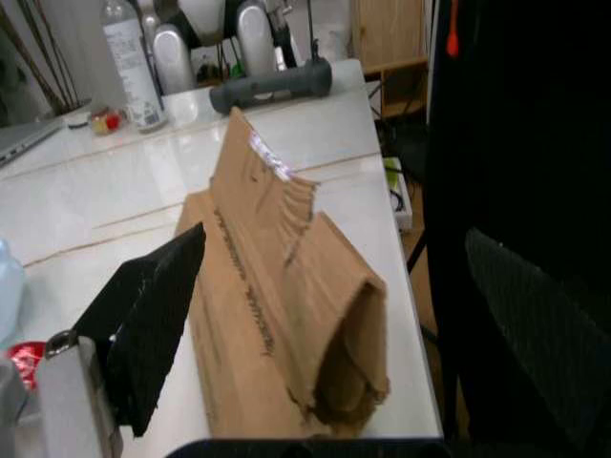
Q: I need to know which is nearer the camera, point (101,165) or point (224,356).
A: Closer: point (224,356)
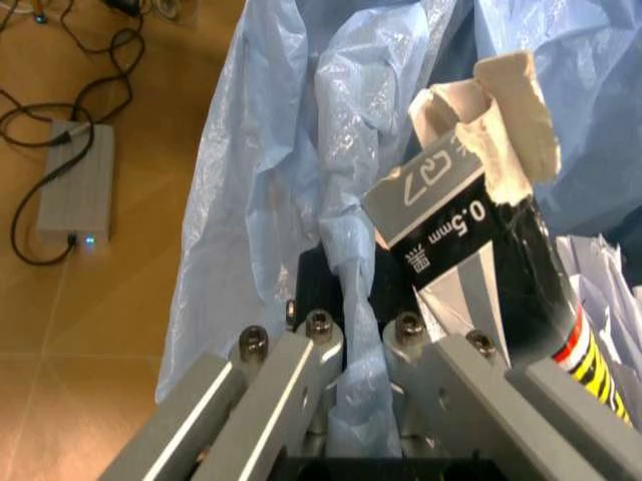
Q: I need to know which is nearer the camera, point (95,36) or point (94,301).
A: Closer: point (94,301)
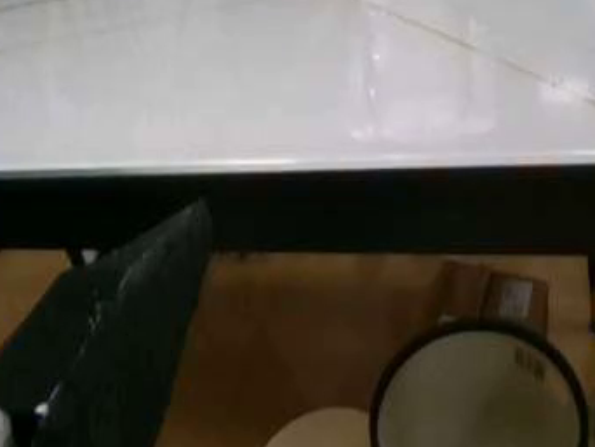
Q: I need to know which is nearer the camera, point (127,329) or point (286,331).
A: Closer: point (127,329)
